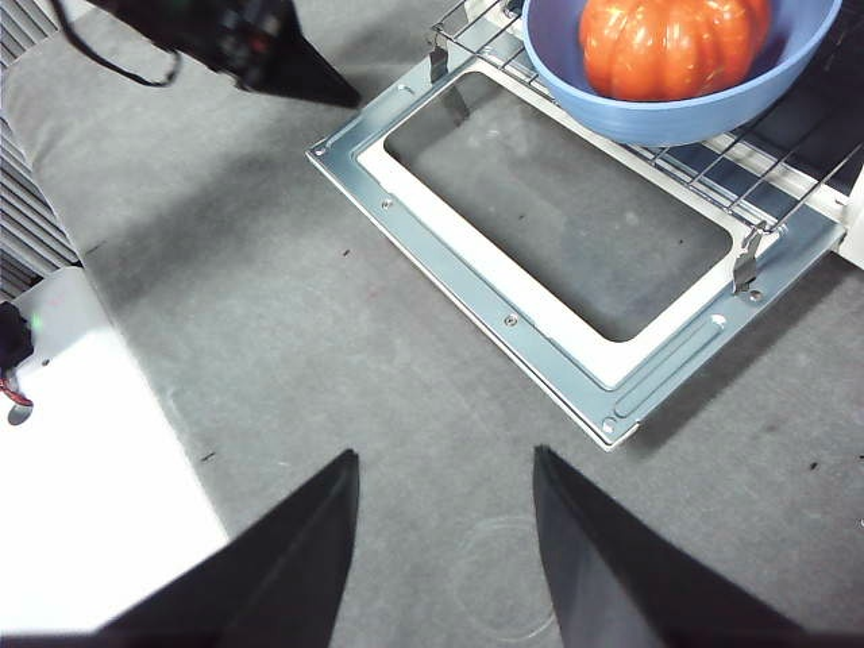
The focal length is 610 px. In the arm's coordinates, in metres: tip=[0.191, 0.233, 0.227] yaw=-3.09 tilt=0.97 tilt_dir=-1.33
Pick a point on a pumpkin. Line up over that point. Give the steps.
Pumpkin: at (671, 45)
Spot straight below the gripper: (557, 612)
Gap right in the picture ≈ 0.085 m
Gap up in the picture ≈ 0.204 m
Picture right, in the arm's axes = (cos(yaw), sin(yaw)) = (cos(-3.09), sin(-3.09)) = (-0.999, -0.052)
Picture up, in the arm's axes = (-sin(yaw), cos(yaw)) = (0.052, -0.999)
Move = gap right * picture right + gap up * picture up = 0.085 * (-0.999, -0.052) + 0.204 * (0.052, -0.999) = (-0.074, -0.208) m
New position = tip + move = (0.191, 0.233) + (-0.074, -0.208) = (0.117, 0.025) m
Distance to move = sqrt((-0.074)^2 + (-0.208)^2) = 0.221 m
Lined up to begin with (within 0.02 m)? 0.221 >= 0.02, so no
